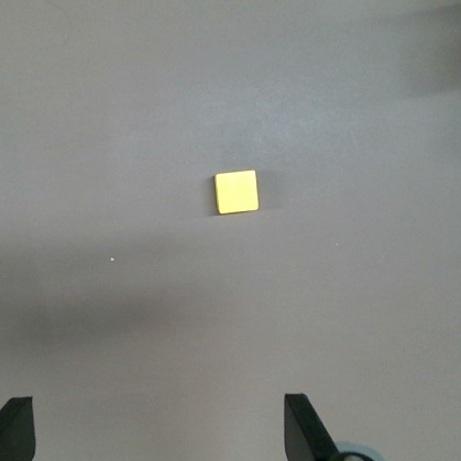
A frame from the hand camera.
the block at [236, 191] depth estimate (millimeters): 529
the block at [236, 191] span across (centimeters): 5.4
